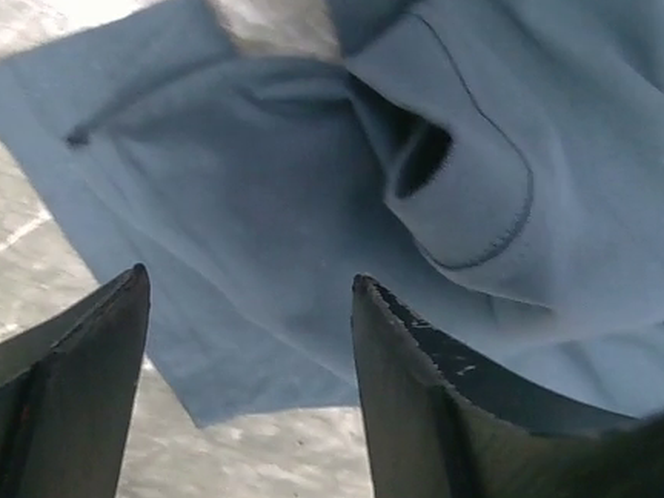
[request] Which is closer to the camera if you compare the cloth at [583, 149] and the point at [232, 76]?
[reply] the cloth at [583, 149]
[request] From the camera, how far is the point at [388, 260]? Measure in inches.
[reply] 9.3 inches
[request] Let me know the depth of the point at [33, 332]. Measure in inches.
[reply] 3.9 inches
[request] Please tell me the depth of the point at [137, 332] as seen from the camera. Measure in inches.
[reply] 5.4 inches
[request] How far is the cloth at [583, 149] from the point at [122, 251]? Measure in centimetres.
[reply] 18.3 centimetres
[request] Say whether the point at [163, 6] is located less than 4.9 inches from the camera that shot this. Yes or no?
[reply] no
